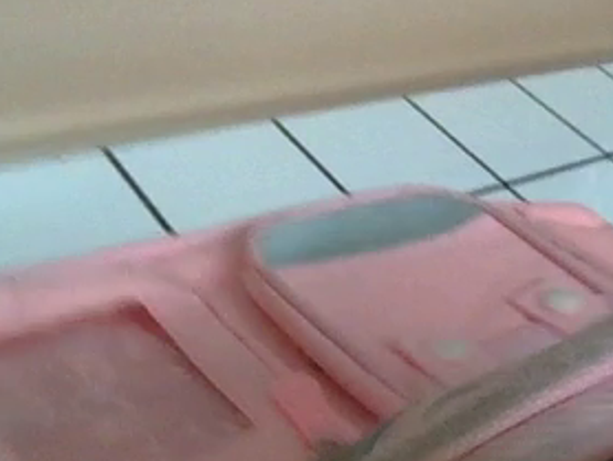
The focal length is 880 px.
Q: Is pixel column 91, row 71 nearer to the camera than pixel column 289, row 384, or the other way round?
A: Pixel column 289, row 384.
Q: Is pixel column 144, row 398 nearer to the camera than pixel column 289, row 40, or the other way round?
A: Pixel column 144, row 398.
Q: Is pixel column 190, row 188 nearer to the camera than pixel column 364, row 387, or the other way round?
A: Pixel column 364, row 387.
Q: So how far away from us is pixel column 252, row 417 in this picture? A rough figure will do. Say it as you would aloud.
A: Two hundred seventy-three millimetres.
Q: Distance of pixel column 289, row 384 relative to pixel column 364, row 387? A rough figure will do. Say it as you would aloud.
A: Twenty-four millimetres.
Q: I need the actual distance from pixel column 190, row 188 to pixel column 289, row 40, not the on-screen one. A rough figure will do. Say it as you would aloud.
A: One hundred thirty-five millimetres.
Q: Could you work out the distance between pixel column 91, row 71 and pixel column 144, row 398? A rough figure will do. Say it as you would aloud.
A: Two hundred forty-five millimetres.
